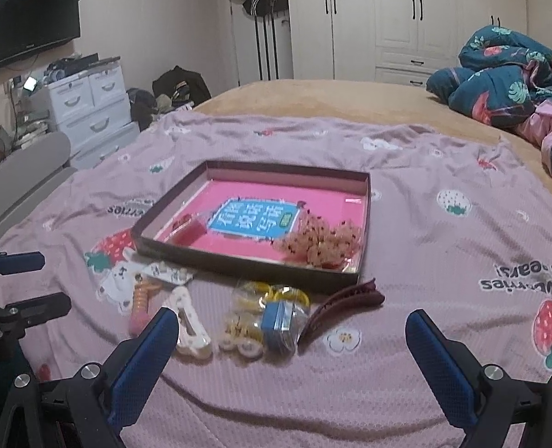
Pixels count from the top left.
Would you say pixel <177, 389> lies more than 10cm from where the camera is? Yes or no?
yes
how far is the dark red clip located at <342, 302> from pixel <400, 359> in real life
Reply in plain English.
Somewhere around 8.0cm.
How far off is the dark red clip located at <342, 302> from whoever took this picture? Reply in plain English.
Somewhere near 26.1cm.
